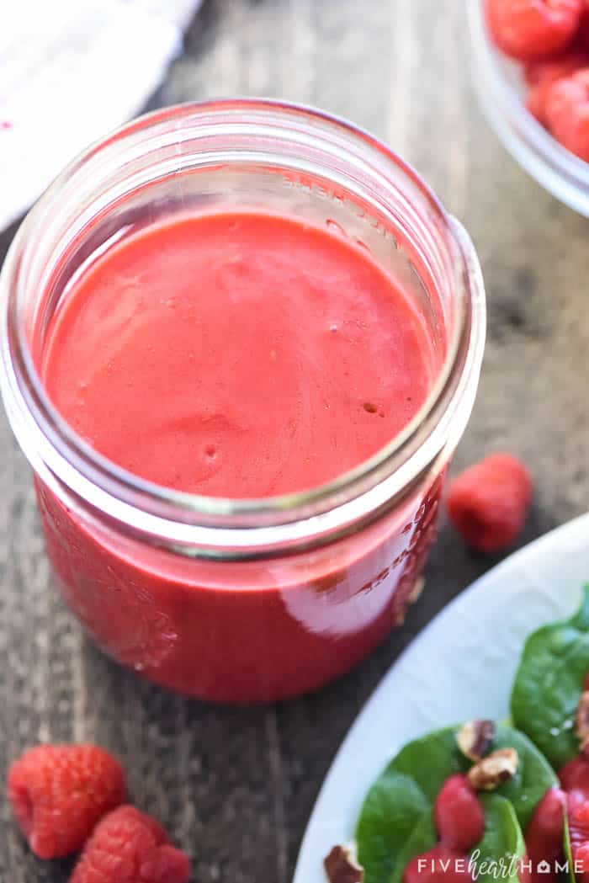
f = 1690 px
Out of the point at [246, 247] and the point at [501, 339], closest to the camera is the point at [246, 247].
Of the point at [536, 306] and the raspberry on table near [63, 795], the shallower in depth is the raspberry on table near [63, 795].
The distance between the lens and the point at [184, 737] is thirty-four centimetres.
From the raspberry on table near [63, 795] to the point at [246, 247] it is eleven centimetres.
